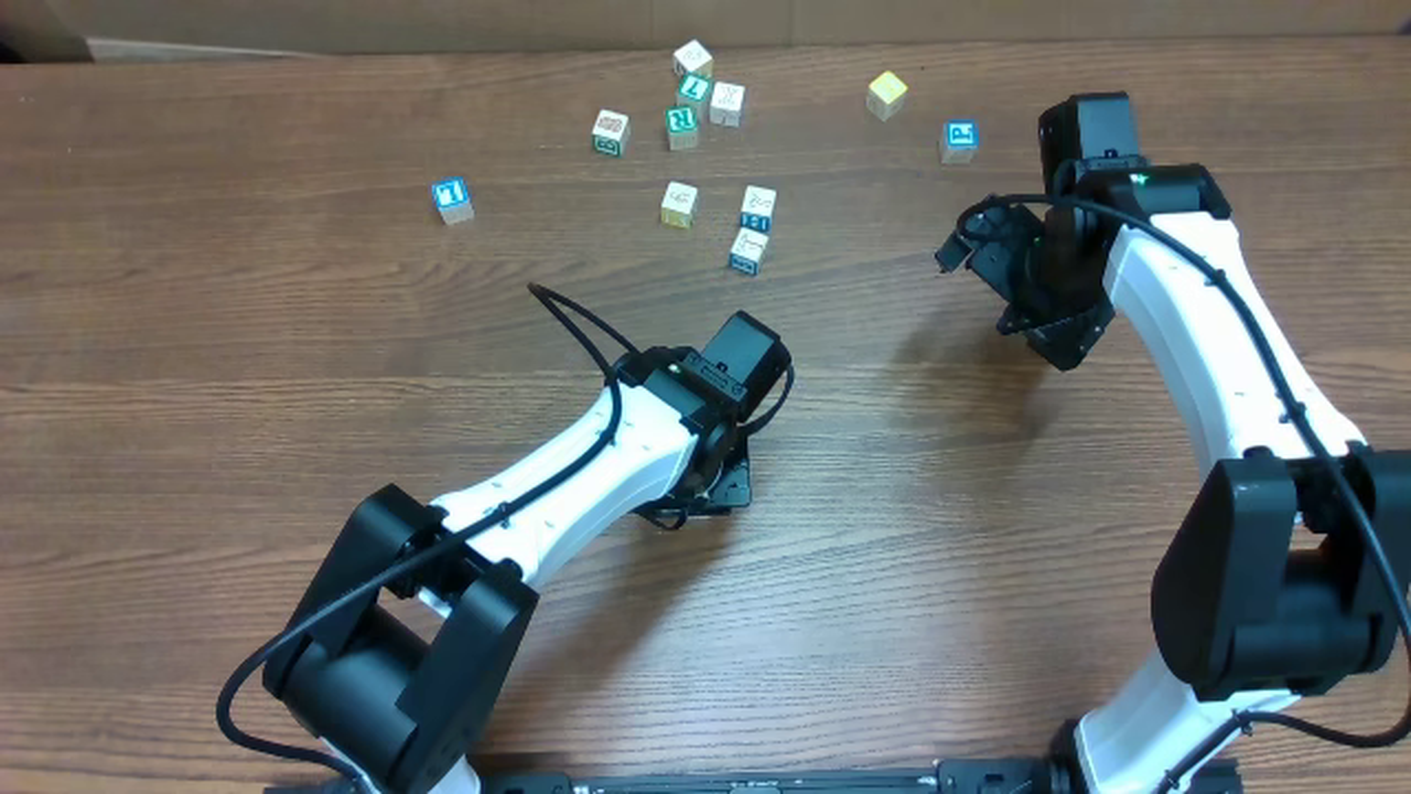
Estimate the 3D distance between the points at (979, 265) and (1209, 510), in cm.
34.1
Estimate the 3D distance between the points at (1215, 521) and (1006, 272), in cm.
34.6
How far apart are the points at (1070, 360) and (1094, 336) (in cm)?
2.9
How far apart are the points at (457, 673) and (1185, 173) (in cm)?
50.3
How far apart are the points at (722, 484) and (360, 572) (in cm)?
37.9
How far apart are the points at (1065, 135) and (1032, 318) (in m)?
0.15
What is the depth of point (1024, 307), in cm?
77.4
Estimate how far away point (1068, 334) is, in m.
0.78
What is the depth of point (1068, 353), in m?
0.80
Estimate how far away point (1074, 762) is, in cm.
69.7
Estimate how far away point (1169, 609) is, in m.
0.52
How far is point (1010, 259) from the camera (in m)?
0.78
